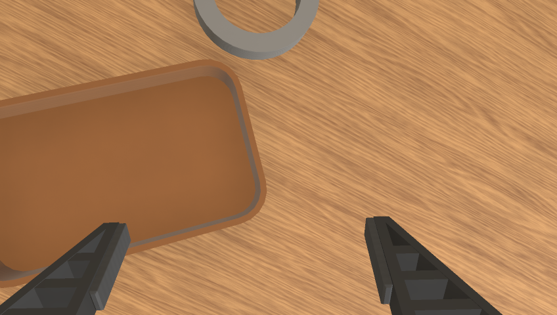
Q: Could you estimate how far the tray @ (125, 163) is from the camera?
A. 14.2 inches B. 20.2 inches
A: A
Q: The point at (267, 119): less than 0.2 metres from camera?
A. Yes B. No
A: B
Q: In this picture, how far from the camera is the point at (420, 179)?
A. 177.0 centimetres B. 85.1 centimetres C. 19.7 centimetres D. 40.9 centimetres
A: D
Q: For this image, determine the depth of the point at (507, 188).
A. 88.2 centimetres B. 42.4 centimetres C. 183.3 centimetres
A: B
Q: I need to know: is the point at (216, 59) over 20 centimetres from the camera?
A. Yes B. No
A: A
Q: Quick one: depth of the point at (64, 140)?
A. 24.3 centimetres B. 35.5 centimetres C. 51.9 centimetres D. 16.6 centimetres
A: B
